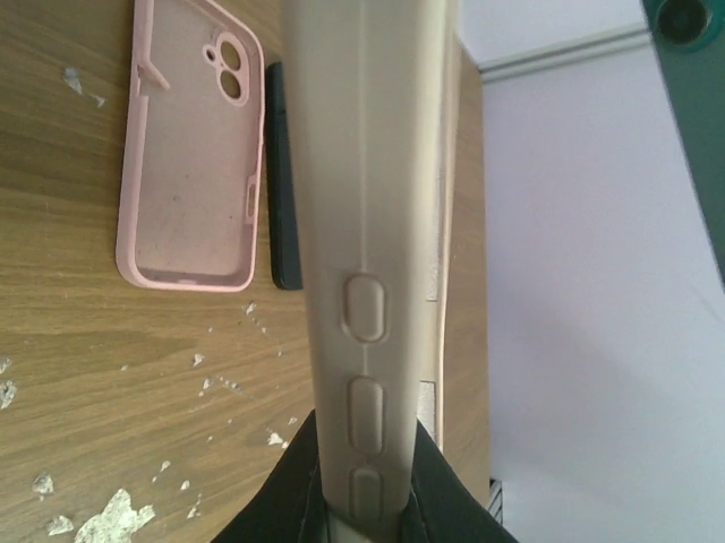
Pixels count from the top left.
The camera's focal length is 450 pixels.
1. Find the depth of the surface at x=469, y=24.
652 mm
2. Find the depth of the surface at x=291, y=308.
298 mm
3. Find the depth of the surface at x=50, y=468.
170 mm
